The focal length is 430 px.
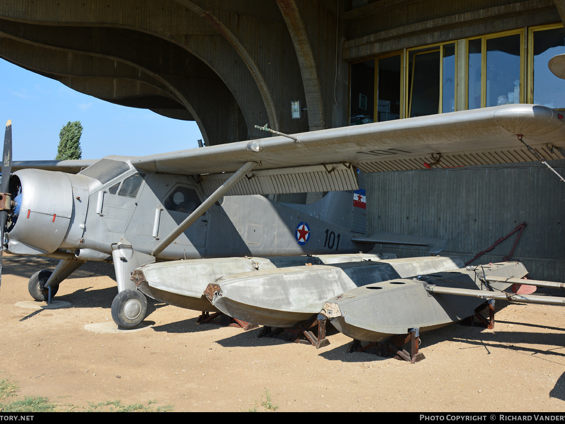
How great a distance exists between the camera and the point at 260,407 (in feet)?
11.4

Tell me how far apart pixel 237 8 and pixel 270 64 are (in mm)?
1931

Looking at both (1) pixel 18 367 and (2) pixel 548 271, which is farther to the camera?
(2) pixel 548 271

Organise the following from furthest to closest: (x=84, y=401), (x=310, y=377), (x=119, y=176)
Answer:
(x=119, y=176) → (x=310, y=377) → (x=84, y=401)

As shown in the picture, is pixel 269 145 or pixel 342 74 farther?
pixel 342 74

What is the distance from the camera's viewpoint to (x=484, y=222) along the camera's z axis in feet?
38.2

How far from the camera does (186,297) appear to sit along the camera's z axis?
628cm

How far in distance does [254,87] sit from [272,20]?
266 centimetres

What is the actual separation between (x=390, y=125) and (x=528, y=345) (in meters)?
3.41

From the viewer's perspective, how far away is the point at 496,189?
11492 millimetres

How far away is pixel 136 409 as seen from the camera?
3.41 metres

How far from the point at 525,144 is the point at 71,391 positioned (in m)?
5.21

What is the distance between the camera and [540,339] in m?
5.86

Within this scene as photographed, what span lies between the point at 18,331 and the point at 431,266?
731 centimetres

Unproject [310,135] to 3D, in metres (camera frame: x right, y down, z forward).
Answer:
(0.38, -1.06, 5.89)

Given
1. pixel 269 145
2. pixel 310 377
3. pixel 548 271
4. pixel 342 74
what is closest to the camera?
pixel 310 377

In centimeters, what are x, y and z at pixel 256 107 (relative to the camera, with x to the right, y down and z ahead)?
(-98, -396, 1607)

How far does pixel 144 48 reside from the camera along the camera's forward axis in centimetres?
1867

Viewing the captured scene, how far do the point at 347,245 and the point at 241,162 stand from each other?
15.4 feet

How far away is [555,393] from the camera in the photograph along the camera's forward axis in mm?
3917

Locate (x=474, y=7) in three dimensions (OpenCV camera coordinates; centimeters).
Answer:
(519, -552, 1152)

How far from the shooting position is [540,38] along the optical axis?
36.0 ft

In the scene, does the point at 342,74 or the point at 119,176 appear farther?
the point at 342,74
